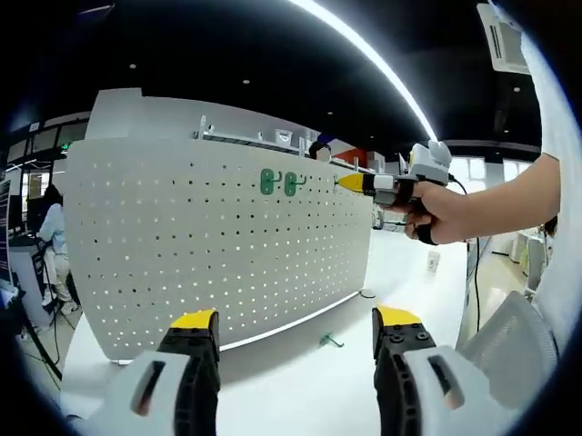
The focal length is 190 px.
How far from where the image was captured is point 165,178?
0.715ft

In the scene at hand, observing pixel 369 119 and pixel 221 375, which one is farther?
pixel 369 119

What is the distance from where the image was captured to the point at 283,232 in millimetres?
358

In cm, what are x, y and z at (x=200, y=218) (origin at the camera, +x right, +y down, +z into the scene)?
(-13.7, -0.6, 25.9)

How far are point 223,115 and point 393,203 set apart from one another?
304.1 cm

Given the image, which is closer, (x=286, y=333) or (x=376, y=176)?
(x=376, y=176)

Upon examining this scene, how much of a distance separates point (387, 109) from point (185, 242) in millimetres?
3825

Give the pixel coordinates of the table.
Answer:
[300,391]

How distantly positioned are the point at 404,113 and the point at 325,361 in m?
4.036

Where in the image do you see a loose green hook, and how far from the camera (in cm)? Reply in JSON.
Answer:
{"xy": [329, 339], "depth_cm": 34.9}

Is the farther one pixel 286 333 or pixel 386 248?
pixel 386 248

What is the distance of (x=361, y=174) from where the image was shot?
28.6 centimetres

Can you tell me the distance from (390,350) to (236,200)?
28.1 cm

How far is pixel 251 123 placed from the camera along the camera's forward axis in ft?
9.310

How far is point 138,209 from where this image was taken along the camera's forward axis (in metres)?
0.198

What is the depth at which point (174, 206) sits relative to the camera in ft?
0.761

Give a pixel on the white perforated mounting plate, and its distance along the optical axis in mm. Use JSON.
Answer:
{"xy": [182, 254], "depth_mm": 246}

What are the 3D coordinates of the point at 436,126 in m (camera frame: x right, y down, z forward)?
(3.171, -2.125, 2.995)

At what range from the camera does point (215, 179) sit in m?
0.266

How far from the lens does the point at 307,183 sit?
1.250 feet
